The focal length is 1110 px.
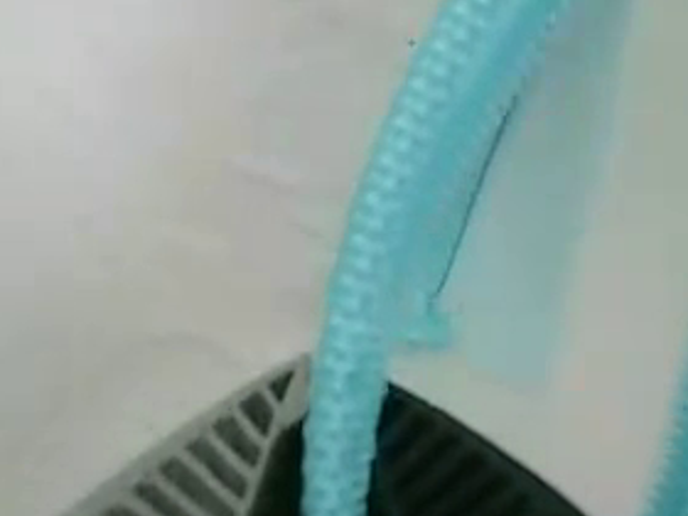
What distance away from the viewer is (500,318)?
0.999ft

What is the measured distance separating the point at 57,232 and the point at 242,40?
83 mm

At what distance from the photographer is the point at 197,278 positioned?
329mm

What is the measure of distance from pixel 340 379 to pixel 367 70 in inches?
7.96

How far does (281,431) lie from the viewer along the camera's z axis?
120 mm

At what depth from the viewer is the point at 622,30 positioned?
28.7 cm

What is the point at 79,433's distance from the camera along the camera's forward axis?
34.3 centimetres

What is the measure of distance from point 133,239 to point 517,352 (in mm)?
118

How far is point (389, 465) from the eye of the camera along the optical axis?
11.6 cm

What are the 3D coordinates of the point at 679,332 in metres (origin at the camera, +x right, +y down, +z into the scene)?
(0.087, 0.019, 0.289)

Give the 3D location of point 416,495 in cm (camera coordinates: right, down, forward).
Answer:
(0.7, 2.3, 11.1)

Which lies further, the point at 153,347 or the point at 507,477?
the point at 153,347

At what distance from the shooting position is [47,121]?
1.127ft

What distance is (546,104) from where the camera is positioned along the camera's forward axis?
11.63 inches

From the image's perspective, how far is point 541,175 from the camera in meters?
0.297

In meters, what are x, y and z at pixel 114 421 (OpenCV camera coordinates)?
(-0.068, 0.048, 0.339)

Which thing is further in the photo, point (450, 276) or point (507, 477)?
point (450, 276)

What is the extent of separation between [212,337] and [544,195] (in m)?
0.105
